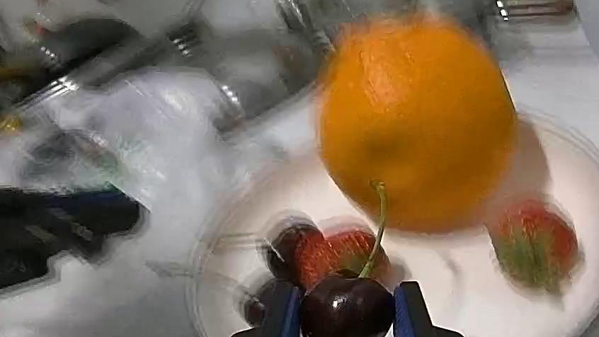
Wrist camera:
1. If fog creeps into the image from the bottom edge, which of the orange seen at (415, 105) or the dark cherry seen at (345, 312) is swallowed first?
The dark cherry.
2. At the same distance, could all of the dark cherry seen at (345, 312) be captured in a frame sized to just contain the orange seen at (415, 105)?
Yes.
3. If the orange seen at (415, 105) were set centered on the dark cherry seen at (345, 312), would some of the dark cherry seen at (345, 312) still show around it when seen from above?
No.
4. In pixel coordinates where y counts downward from the top row, which of the orange seen at (415, 105) or the dark cherry seen at (345, 312) has the larger y value?
The dark cherry.
